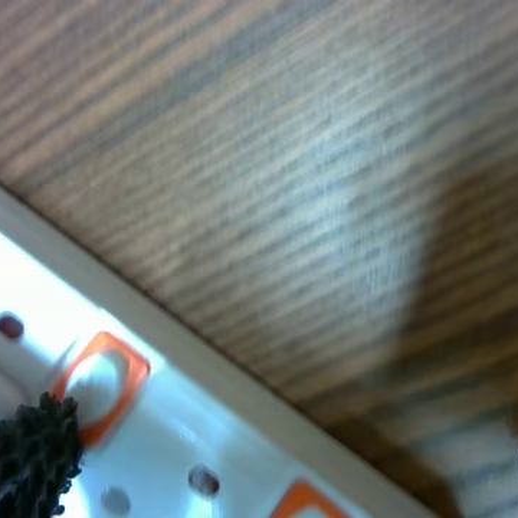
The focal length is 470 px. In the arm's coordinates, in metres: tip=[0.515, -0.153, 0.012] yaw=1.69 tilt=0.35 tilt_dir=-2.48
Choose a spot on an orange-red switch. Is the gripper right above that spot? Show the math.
Orange-red switch: pixel (100, 382)
Going straight down, the gripper lands at: (329, 386)
Error right in the image ≈ -0.047 m
Error up in the image ≈ 0.006 m
Image right, in the arm's axes = (cos(yaw), sin(yaw)) = (cos(1.69), sin(1.69)) = (-0.119, 0.993)
Image up, in the arm's axes = (-sin(yaw), cos(yaw)) = (-0.993, -0.119)
Move = error right × image right + error up × image up = -0.047 × (-0.119, 0.993) + 0.006 × (-0.993, -0.119) = (0.000, -0.047) m
New position = tip + move = (0.515, -0.153) + (0.000, -0.047) = (0.515, -0.200) m
Distance to move = √(0.000² + (-0.047)²) = 0.047 m
Lined up (within 0.02 m)? 0.047 ≥ 0.02, so no
